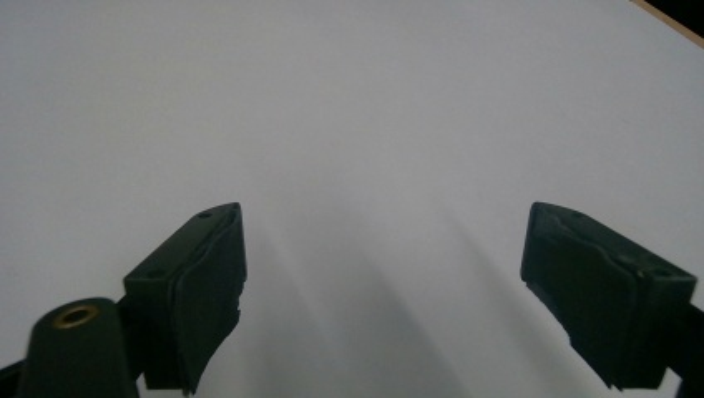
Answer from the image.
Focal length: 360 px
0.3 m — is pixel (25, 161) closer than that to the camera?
Yes
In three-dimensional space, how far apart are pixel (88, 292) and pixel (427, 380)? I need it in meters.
0.110
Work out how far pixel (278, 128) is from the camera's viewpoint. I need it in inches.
6.5
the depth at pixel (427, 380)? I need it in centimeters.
11.7
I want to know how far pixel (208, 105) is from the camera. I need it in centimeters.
16.3
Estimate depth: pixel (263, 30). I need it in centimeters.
20.2
